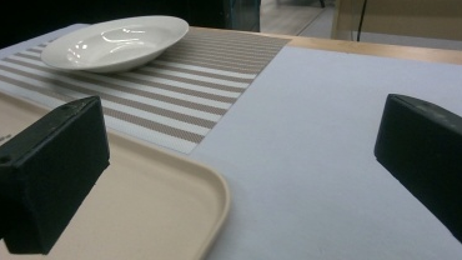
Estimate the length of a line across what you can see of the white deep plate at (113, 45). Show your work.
True size ≈ 19.5 cm
Edges: (41, 58), (186, 34)
Apparent size = √((186 - 41)² + (58 - 34)²) = 147 px
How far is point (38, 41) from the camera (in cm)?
54.6
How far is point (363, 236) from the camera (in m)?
0.158
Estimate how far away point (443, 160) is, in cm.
6.6
